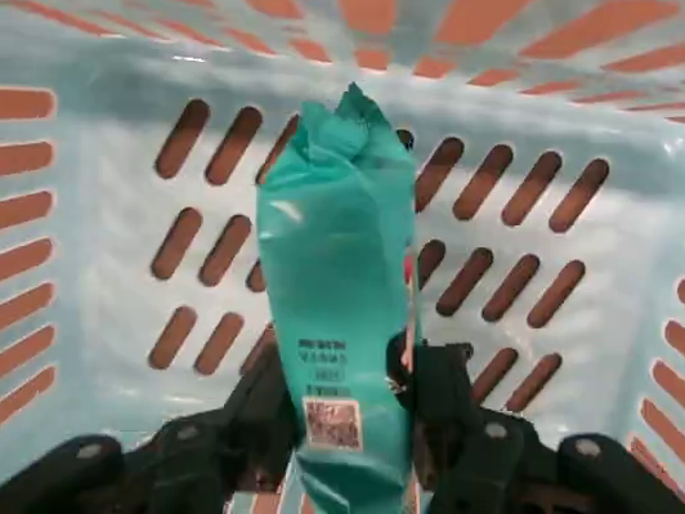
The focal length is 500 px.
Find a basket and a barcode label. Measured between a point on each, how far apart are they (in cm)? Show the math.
Basket: pixel (582, 66), depth ≈ 11.8 cm
Barcode label: pixel (332, 418), depth ≈ 10.9 cm
Offset across the image ≈ 9.9 cm
Depth offset = 11.8 − 10.9 = 0.9 cm
Straight-line distance = √(offset across the image² + depth offset²) = √(9.9² + 0.9²) = 9.9 cm
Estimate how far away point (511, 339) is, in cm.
23.8
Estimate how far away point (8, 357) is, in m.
0.187
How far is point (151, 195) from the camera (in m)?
0.218
